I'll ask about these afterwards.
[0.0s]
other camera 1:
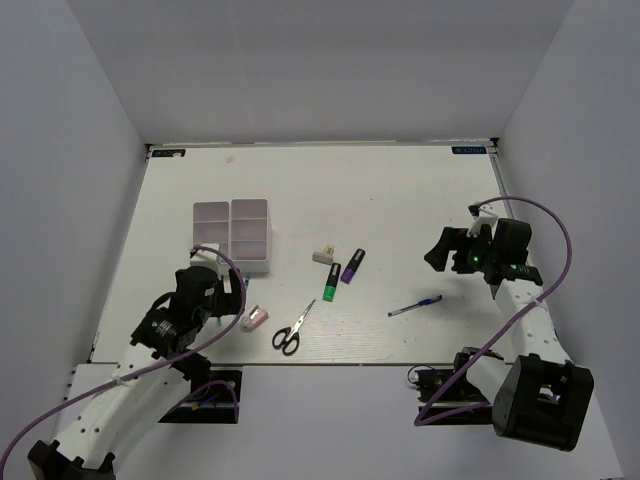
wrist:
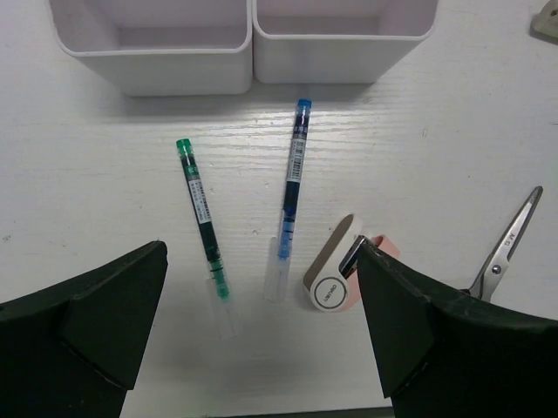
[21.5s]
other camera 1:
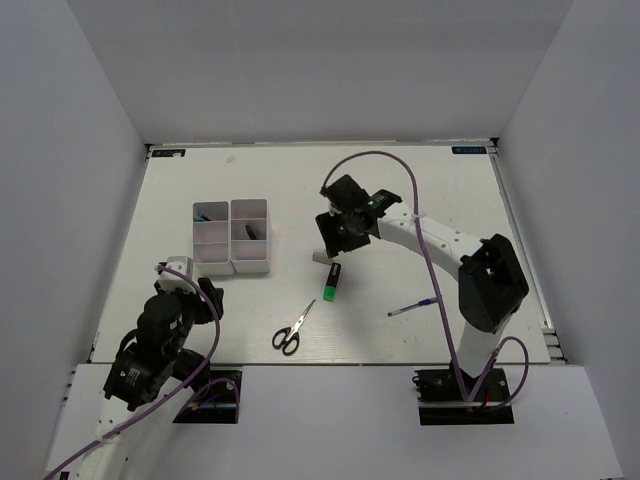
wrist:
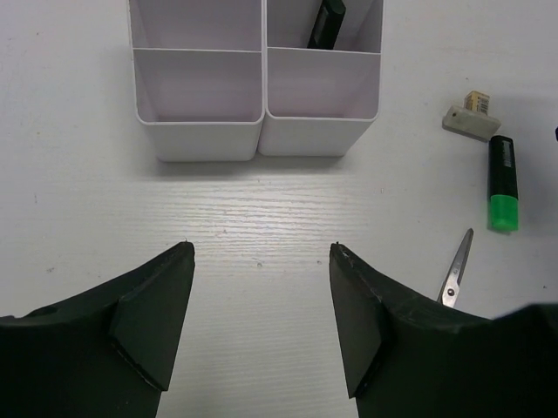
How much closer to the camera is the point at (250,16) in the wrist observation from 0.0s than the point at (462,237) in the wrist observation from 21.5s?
6.8 inches
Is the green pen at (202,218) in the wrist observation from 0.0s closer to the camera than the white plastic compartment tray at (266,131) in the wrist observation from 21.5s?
yes
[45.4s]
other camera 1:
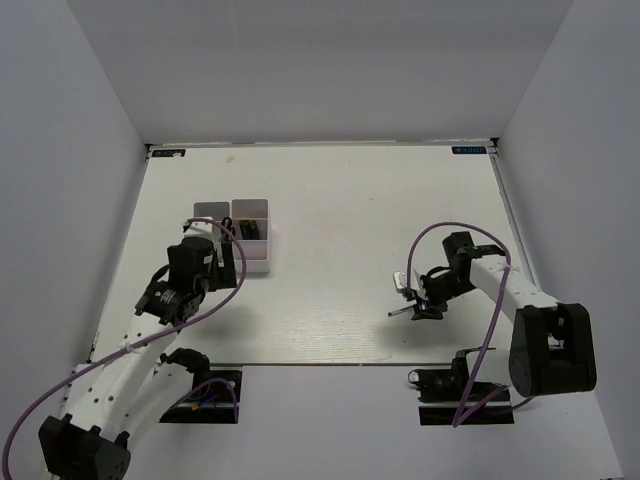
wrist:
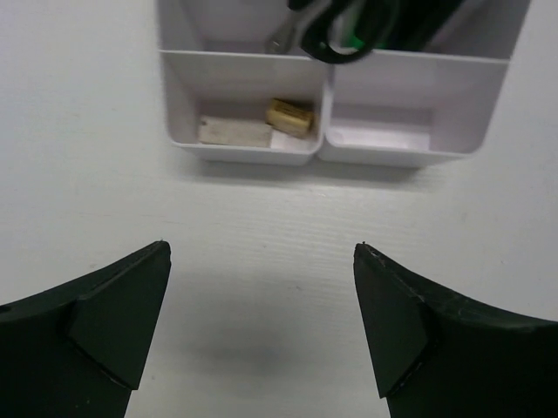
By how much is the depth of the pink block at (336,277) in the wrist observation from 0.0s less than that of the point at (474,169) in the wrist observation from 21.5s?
5.6 inches
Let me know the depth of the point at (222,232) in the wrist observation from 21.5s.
12.0 inches
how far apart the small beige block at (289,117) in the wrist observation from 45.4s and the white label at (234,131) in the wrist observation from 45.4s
1.7 inches
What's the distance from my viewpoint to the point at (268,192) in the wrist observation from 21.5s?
12.6 inches
